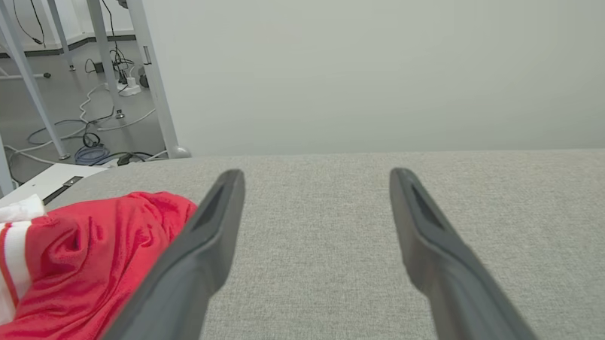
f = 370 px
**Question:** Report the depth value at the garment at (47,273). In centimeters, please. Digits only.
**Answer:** 22.1

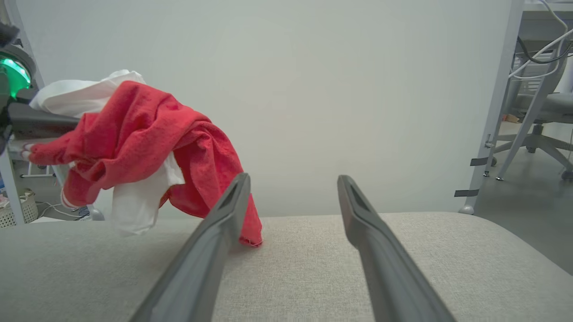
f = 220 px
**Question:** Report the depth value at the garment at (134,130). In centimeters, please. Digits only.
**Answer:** 19.3

